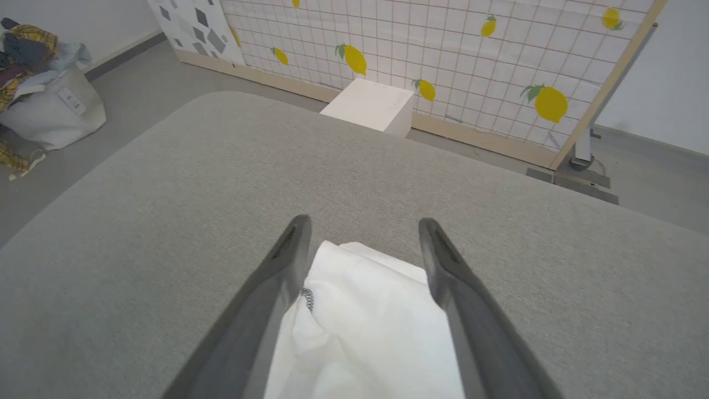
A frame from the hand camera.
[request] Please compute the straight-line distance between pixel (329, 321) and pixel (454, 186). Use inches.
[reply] approx. 8.8 inches
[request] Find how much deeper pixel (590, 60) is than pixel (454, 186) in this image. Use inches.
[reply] approx. 9.3 inches
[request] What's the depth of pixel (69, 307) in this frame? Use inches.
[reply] approx. 11.5 inches
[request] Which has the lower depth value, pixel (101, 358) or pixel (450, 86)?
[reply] pixel (101, 358)
